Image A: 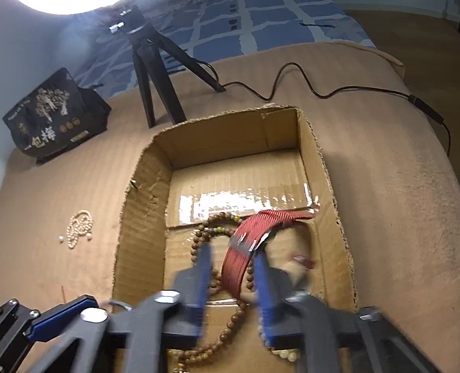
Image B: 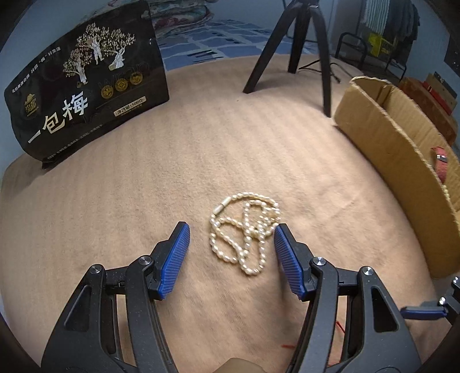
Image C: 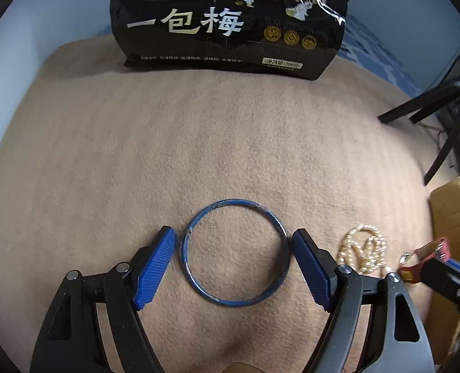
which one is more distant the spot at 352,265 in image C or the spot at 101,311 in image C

The spot at 352,265 in image C.

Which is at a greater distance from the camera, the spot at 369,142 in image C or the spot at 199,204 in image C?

The spot at 369,142 in image C.

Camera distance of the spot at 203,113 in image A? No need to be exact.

351 mm.

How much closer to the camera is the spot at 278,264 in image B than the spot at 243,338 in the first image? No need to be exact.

67 mm.

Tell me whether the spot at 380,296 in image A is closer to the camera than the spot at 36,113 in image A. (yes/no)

Yes.

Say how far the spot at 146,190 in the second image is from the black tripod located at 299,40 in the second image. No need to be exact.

297 mm.

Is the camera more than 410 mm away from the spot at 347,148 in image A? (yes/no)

No.

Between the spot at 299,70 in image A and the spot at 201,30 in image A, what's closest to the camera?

The spot at 299,70 in image A.

